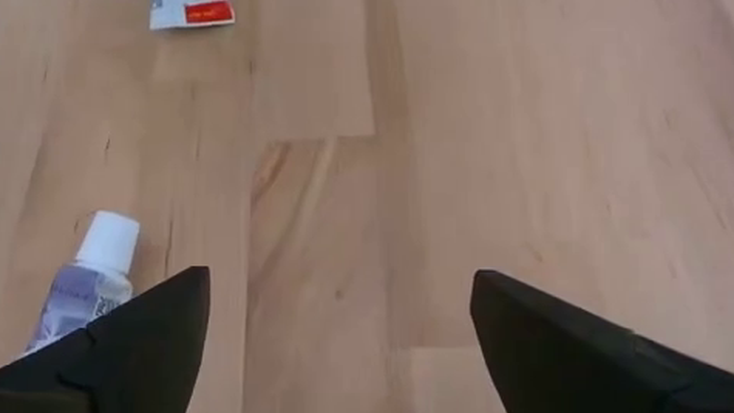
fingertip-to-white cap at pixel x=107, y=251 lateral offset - 73 mm left
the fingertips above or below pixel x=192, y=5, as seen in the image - below
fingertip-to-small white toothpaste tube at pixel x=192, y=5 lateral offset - 60 mm left
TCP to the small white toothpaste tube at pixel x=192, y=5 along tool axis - 144 mm
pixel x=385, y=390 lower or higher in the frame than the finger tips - lower
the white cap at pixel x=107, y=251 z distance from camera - 160 mm
